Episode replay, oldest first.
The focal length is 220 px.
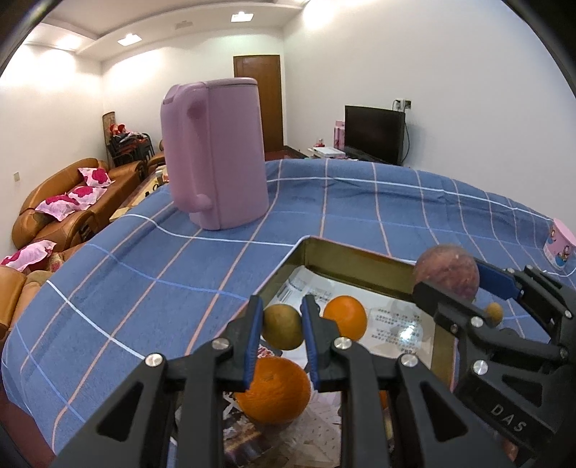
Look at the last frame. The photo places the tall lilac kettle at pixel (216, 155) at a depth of 10.2 inches.
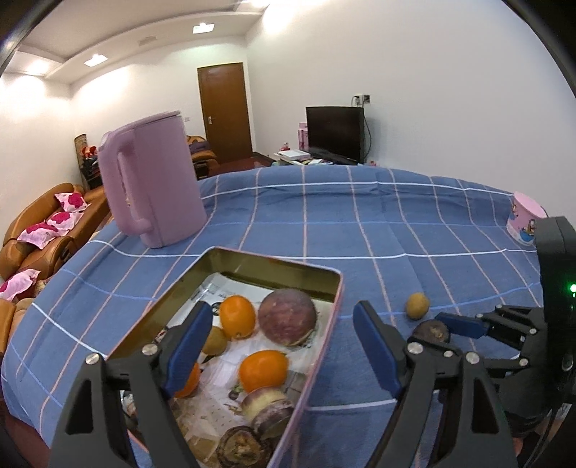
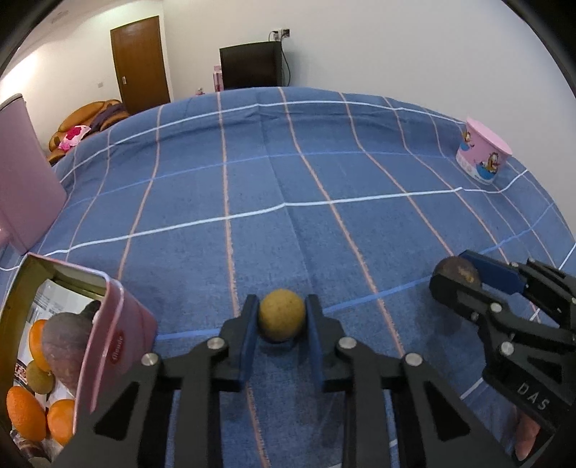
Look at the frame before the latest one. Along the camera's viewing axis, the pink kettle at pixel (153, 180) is 11.1 inches out.
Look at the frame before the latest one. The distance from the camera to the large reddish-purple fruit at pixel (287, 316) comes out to 6.3 inches.
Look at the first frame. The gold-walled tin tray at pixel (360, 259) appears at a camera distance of 7.6 inches.
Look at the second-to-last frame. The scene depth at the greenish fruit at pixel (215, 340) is 6.7 inches.
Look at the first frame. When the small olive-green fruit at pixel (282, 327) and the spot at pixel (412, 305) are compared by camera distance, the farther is the spot at pixel (412, 305).
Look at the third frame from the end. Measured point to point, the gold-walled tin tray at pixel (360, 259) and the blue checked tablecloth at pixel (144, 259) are 10.2 inches apart.
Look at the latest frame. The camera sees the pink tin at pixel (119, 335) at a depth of 3.1 inches.
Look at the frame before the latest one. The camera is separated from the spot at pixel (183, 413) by 5.0 inches.
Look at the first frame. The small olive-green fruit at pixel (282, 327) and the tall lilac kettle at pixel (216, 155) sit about 9.2 inches from each other.
